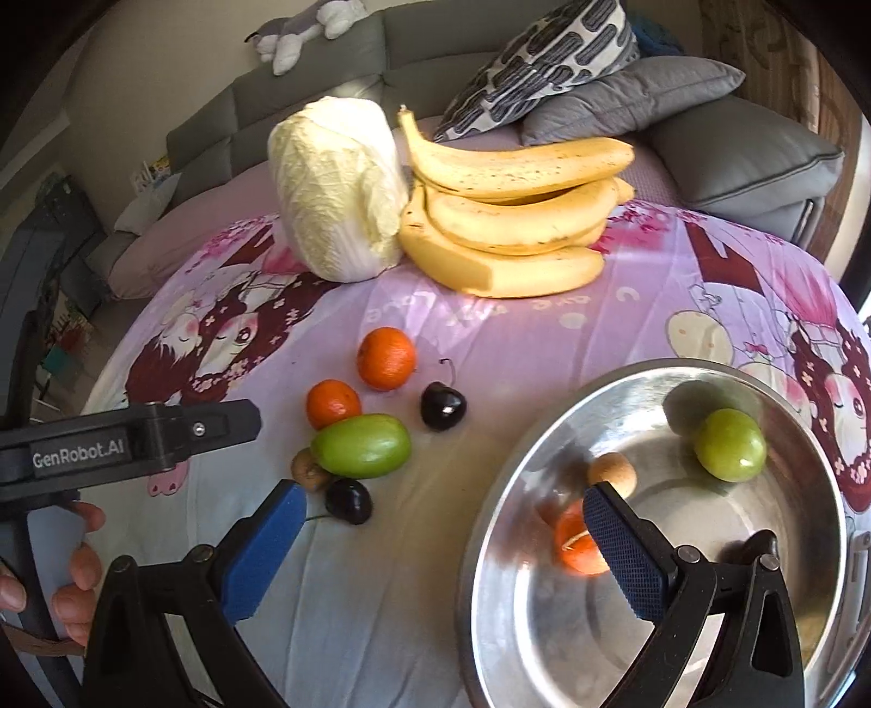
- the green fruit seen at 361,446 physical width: 3.4 cm
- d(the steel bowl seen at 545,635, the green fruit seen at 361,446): 13.5 cm
